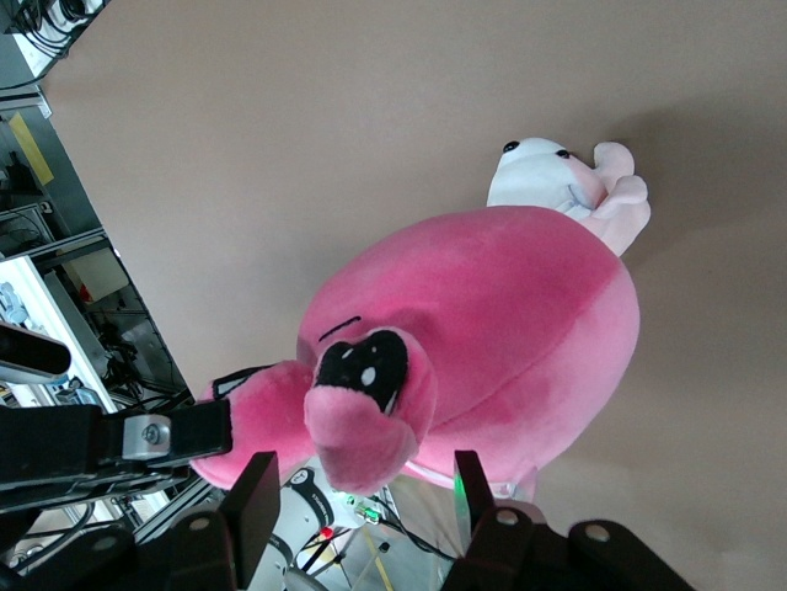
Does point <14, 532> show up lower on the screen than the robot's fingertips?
Yes.
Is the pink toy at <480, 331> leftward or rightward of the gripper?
Hmm, right.
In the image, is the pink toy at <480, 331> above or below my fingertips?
The pink toy at <480, 331> appears above the fingertips in the image.
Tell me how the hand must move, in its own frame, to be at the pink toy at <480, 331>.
Move 4.5 cm right, 4.2 cm up and 3.5 cm forward.
